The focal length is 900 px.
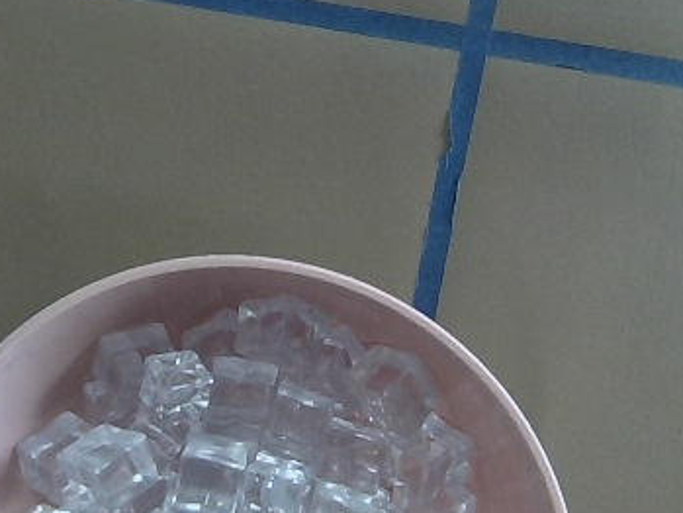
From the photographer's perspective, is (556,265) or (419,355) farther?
(556,265)

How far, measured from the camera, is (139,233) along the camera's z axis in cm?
36.1

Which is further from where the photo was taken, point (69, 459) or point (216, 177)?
point (216, 177)

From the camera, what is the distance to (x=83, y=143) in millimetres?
362

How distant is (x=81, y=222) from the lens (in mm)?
362

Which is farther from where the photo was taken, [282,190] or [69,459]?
[282,190]

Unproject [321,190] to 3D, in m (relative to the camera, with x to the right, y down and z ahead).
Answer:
(-0.008, -0.026, 0.361)

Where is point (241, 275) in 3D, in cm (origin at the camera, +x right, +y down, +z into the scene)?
(-3.0, 0.6, 27.4)

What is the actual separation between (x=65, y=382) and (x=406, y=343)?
0.121m

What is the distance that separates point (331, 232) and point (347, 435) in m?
0.087

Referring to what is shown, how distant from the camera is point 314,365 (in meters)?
0.313

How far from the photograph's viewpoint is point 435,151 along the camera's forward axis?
1.183 ft

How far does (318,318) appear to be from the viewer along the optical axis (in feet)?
1.021

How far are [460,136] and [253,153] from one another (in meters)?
0.082

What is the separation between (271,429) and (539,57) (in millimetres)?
178

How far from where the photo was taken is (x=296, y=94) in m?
0.361

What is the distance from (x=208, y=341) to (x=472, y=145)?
0.427ft

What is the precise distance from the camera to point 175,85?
0.362 metres

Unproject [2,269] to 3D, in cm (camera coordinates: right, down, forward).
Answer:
(-13.8, 0.5, 36.2)

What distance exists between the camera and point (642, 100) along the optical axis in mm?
360

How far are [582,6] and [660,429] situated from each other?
16.8cm
